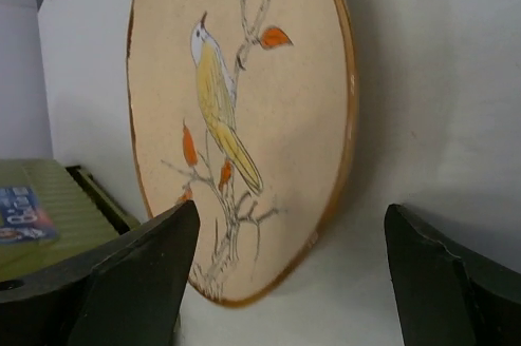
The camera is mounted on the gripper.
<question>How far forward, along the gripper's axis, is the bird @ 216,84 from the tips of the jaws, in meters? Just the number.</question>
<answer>0.091</answer>
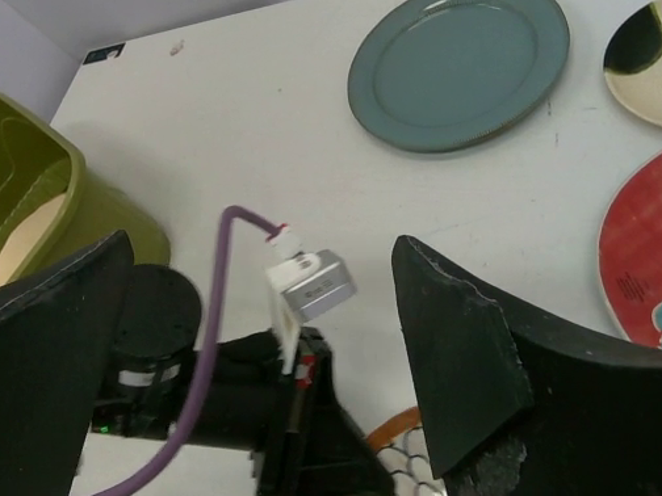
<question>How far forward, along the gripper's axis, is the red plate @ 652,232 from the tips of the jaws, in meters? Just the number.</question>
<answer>0.123</answer>
